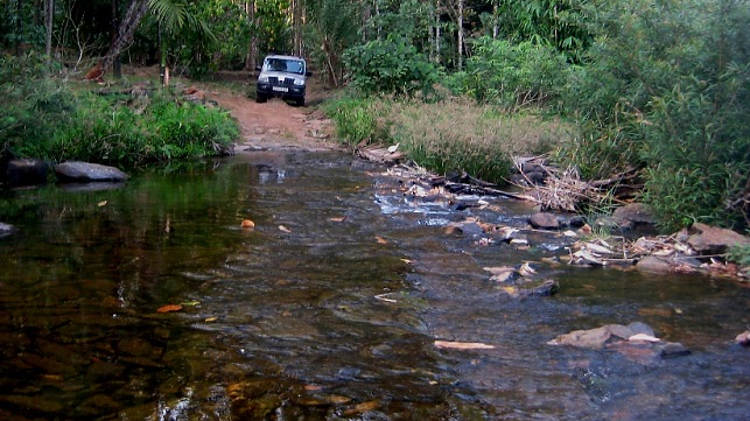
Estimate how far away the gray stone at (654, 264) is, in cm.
743.8
